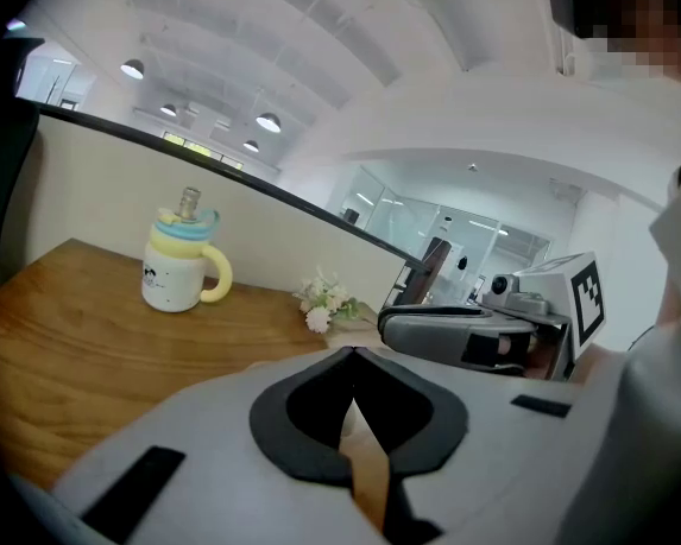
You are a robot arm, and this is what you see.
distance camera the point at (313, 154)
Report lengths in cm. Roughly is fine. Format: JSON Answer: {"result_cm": 353}
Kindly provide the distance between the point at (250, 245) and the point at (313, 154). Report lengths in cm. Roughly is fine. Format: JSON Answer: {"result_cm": 401}
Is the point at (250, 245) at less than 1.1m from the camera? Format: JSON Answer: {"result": true}
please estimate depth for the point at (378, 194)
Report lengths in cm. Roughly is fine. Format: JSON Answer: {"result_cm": 383}
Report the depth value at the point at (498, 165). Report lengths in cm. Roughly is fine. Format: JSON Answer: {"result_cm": 111}
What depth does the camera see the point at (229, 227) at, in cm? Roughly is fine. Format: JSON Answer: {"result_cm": 42}
